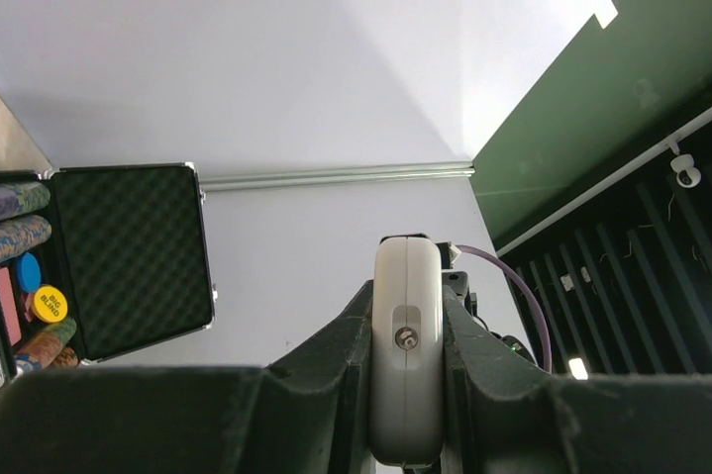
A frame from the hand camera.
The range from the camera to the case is 0.68 m.
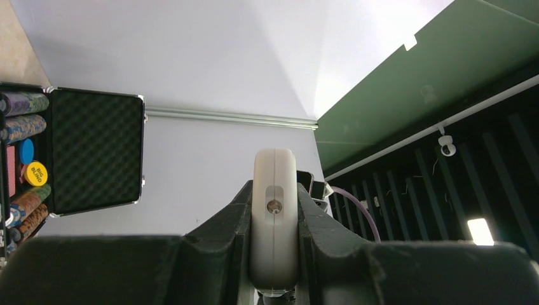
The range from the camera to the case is 0.67 m.
